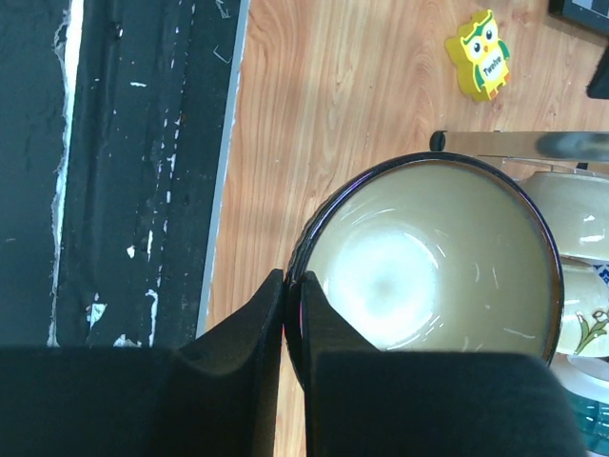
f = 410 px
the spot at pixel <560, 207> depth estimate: 12.2 in
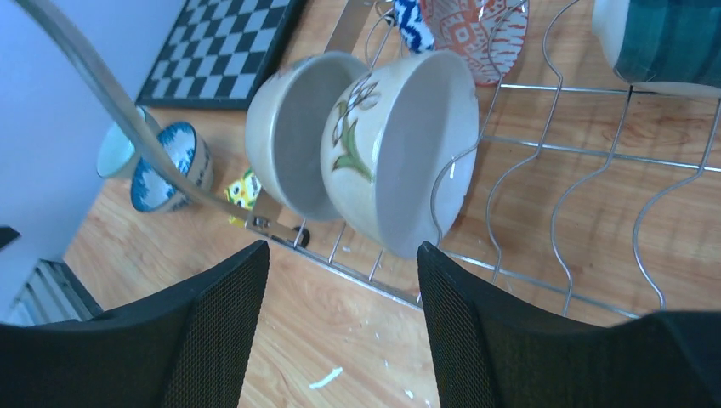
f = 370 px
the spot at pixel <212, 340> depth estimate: 3.6 in
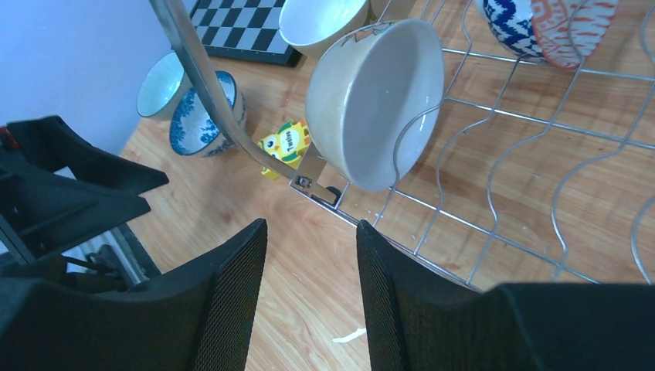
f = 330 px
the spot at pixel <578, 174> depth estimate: 9.2 in
